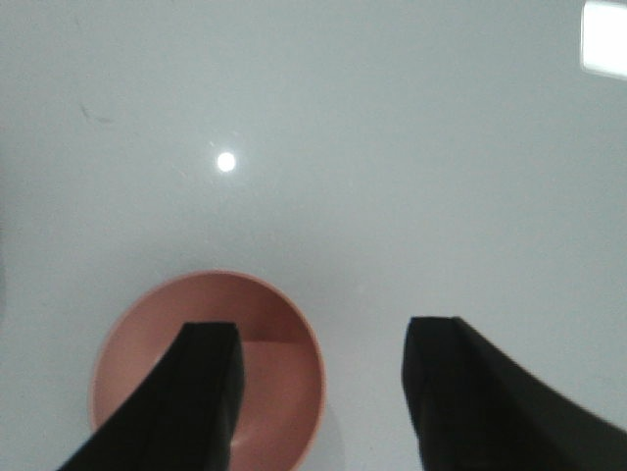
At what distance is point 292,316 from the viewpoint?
0.29m

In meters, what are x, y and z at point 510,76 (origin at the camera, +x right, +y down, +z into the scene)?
(0.174, -0.128, 0.421)

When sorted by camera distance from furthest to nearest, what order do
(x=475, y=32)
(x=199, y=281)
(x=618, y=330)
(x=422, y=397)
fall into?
(x=475, y=32) > (x=618, y=330) > (x=199, y=281) > (x=422, y=397)

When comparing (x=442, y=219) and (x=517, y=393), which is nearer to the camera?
(x=517, y=393)

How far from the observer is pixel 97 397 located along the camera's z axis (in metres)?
0.28

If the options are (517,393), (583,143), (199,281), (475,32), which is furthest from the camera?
(475,32)

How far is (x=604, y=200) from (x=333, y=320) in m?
0.23

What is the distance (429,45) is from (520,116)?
100 millimetres

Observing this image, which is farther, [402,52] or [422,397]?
[402,52]

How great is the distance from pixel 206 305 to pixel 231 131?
0.15m

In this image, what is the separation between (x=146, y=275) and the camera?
351 mm

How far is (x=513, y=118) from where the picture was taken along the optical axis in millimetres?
406

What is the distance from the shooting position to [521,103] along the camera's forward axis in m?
0.41

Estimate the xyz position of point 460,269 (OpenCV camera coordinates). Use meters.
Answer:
(0.112, 0.033, 0.359)

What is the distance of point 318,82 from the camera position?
0.41m

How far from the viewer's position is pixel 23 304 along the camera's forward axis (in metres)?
0.34

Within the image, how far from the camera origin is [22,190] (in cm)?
37.5

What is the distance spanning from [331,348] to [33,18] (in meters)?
0.39

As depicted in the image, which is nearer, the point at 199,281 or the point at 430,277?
the point at 199,281

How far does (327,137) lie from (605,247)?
22.9cm

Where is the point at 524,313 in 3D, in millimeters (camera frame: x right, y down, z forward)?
(154, 64, 349)

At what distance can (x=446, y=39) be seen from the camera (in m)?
0.43
